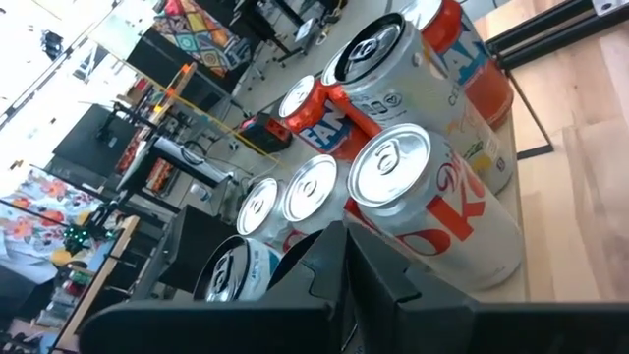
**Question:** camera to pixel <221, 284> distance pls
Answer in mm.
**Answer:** roughly 173 mm

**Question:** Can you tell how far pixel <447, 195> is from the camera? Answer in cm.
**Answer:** roughly 16.0 cm

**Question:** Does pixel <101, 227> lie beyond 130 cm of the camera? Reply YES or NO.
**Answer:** YES

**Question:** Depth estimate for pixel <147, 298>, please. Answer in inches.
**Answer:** roughly 89.4 in

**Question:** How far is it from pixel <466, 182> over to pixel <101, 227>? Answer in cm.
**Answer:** roughly 294.9 cm

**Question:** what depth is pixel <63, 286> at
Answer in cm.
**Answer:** roughly 211.6 cm

